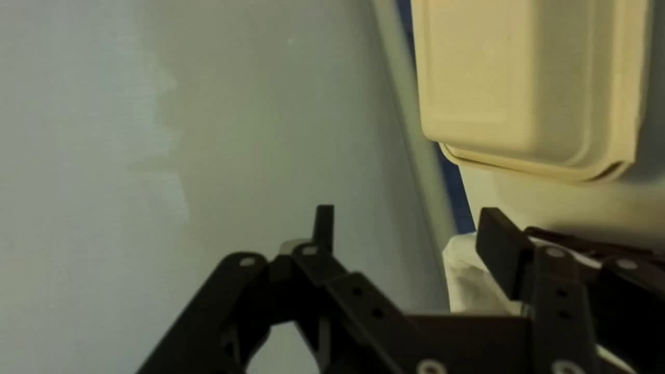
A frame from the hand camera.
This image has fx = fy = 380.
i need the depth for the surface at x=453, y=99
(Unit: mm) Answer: 248 mm
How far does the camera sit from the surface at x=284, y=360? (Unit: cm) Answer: 45.0 cm
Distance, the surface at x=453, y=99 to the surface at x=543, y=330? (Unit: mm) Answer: 193 mm
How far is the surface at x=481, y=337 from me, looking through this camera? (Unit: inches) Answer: 3.5 in
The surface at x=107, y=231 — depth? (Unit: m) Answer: 0.405 m
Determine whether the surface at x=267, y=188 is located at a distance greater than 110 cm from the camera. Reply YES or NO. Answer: NO
